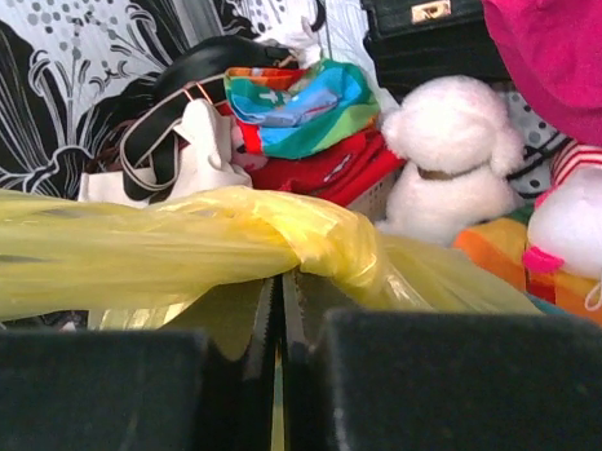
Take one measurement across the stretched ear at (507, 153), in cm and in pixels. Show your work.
Physical span ≈ 5.4 cm
Edge pixels: (503, 176), (512, 128)
Apparent span = √((512 - 503)² + (176 - 128)²) = 49 px
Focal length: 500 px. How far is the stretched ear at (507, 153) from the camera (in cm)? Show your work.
Distance = focal length × physical span / apparent span = 500 × 5.4 / 49 = 55.1 cm
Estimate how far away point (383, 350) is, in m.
0.033
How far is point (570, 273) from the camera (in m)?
0.475
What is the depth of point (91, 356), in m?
0.033
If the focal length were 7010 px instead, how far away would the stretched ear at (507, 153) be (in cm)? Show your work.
Distance = focal length × physical span / apparent span = 7010 × 5.4 / 49 = 772.5 cm
